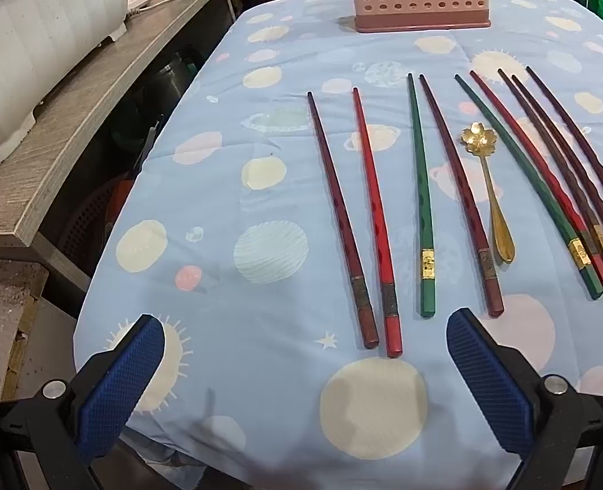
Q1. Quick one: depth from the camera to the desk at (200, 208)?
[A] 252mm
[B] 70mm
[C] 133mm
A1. A

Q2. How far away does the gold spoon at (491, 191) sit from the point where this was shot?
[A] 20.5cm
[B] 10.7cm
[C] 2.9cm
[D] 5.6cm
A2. A

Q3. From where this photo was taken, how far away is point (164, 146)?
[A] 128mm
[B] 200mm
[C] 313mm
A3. C

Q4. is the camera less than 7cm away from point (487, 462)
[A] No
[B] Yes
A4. A

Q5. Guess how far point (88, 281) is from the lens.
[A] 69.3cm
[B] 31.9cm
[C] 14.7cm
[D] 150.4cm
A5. B

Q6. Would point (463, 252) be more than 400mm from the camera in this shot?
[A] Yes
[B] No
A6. B

